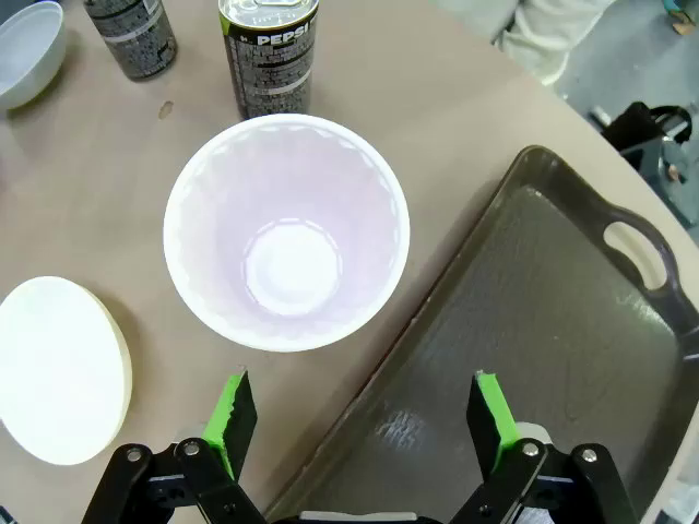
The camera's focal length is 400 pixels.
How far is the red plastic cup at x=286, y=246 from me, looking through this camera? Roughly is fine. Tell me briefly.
Maybe 0.25 m.
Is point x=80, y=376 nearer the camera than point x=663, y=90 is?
yes
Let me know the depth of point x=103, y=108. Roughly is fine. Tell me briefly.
Depth: 0.25 m.
